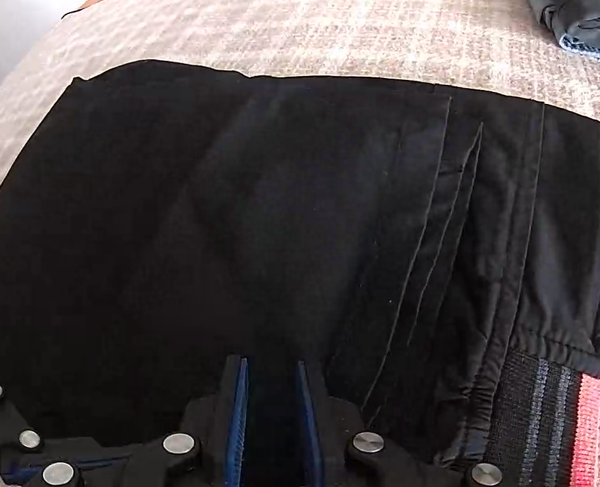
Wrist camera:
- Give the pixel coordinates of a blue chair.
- no blue chair in view
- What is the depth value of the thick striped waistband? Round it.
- around 9 centimetres
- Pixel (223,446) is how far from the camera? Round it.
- around 7 centimetres
